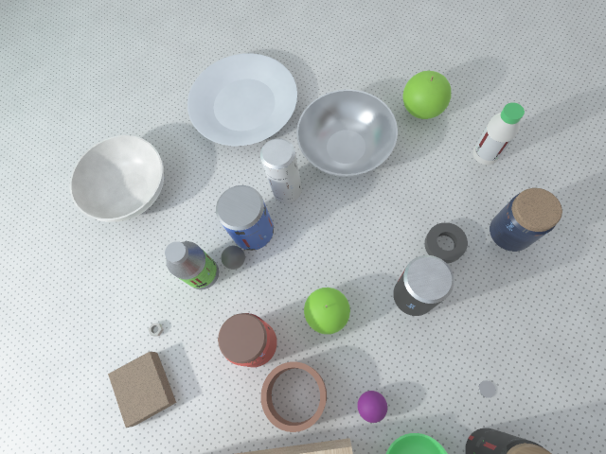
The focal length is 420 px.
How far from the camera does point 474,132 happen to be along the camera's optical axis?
0.758m

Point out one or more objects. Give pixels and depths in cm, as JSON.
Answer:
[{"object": "can", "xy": [423, 285], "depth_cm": 54.9}, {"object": "ball", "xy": [233, 257], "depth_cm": 67.1}, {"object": "jar", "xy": [247, 340], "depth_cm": 56.6}, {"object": "bowl", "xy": [347, 132], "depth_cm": 77.5}]

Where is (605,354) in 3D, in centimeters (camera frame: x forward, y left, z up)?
(61.3, -44.7, -18.8)

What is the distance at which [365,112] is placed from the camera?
762 millimetres

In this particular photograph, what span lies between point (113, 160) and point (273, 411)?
1.743ft

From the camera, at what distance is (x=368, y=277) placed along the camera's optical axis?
681 millimetres

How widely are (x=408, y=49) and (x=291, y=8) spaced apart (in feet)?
0.892

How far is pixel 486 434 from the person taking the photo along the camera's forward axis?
54.4 cm

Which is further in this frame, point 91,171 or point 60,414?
point 91,171

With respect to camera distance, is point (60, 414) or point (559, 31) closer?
point (60, 414)

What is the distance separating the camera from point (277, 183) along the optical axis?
0.662 m

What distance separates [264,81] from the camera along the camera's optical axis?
830mm

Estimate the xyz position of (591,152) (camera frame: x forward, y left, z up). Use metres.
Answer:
(0.726, -0.505, 0.130)

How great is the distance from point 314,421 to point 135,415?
0.264m

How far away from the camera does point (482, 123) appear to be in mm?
764

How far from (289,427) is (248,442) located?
85mm

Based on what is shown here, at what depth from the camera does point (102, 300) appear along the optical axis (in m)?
0.704

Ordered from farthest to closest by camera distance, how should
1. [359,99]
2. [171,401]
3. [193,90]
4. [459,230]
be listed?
[193,90] > [359,99] > [459,230] > [171,401]
